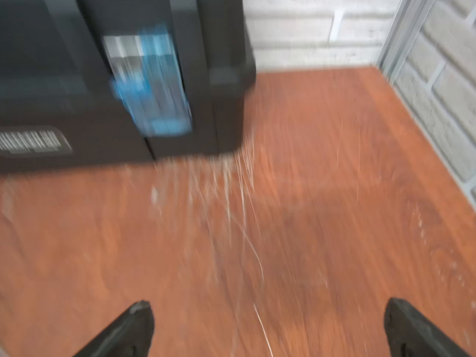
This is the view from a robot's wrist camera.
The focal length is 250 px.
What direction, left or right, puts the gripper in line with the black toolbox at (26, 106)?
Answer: left
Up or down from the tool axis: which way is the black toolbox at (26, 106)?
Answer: up
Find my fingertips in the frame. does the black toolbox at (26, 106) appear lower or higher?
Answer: higher
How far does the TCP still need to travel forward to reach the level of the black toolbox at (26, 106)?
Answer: 12.4 centimeters
